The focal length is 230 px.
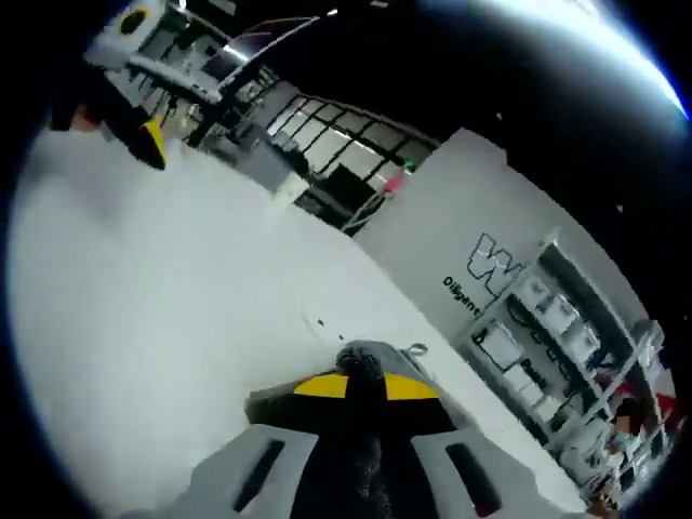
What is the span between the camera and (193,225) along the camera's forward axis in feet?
0.707

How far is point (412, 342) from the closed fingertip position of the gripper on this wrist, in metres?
0.370

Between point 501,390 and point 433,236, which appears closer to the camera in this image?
point 501,390

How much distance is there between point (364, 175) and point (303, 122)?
288.4cm

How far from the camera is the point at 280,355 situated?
0.598 feet

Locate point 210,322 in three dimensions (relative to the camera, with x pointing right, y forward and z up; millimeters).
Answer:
(-116, 148, -41)

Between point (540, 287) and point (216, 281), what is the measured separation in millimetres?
2143

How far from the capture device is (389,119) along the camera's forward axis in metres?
3.548

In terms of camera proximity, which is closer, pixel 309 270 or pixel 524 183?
pixel 309 270

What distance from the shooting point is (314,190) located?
7.168 ft

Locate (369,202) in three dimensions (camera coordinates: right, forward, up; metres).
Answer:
(0.122, 2.654, 0.802)

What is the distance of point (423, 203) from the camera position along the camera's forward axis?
2517 mm

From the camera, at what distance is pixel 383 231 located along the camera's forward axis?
267.5 cm

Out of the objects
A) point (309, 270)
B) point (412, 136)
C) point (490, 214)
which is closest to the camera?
point (309, 270)

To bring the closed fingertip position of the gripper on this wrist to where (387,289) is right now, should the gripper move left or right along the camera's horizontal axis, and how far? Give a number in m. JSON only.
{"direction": "right", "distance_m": 0.077}

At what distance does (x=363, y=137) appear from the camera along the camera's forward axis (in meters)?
3.893

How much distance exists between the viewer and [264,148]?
2193 mm

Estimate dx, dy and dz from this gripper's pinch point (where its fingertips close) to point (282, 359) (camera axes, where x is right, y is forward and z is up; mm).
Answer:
(-77, 52, -22)

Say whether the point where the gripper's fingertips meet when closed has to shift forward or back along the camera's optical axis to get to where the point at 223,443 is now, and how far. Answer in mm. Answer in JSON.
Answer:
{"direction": "back", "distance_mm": 45}

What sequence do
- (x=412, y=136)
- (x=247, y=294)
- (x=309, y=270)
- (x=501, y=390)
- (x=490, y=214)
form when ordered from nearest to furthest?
(x=247, y=294)
(x=309, y=270)
(x=501, y=390)
(x=490, y=214)
(x=412, y=136)

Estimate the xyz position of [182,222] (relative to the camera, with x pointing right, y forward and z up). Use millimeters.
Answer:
(-204, 202, 55)

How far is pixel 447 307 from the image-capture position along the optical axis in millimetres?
2329

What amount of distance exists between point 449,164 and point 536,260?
1572 mm

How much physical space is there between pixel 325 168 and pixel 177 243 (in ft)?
14.782

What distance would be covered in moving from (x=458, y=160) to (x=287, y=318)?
284.2cm

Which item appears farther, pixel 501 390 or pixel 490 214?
pixel 490 214

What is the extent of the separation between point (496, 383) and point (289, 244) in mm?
2382
